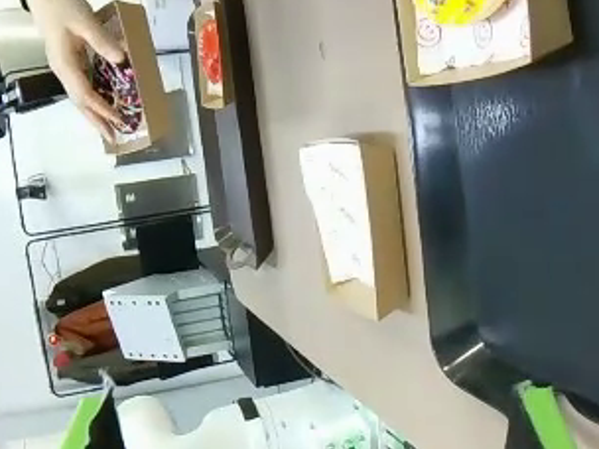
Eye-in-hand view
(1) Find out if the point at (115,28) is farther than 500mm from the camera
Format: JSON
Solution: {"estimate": true}
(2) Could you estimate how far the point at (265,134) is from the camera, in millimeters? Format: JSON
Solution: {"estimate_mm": 896}
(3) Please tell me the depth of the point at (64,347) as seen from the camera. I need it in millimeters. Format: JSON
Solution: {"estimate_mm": 4298}
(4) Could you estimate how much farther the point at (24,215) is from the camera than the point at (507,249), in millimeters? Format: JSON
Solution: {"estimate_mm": 3807}
